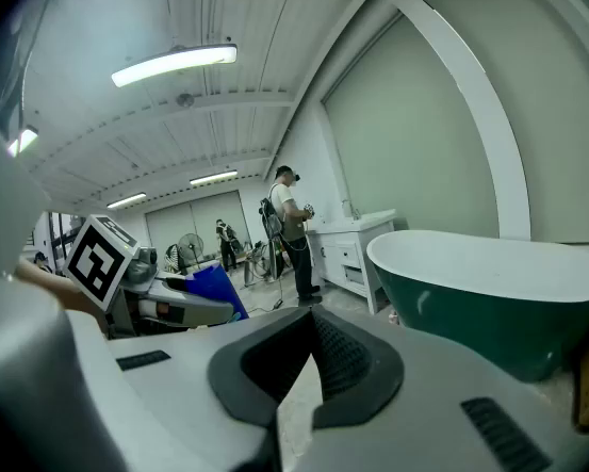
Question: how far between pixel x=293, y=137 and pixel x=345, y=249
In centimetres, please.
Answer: It comes to 233.3 centimetres.

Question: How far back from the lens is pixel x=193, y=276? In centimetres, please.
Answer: 18.7 centimetres, roughly.

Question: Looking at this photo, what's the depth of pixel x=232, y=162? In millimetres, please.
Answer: Close to 3509 millimetres.

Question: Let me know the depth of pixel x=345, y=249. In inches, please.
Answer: The camera is 52.4 inches from pixel x=345, y=249.

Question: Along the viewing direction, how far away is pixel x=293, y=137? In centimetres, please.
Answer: It's 261.5 centimetres away.

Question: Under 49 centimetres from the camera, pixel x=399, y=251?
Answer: No.

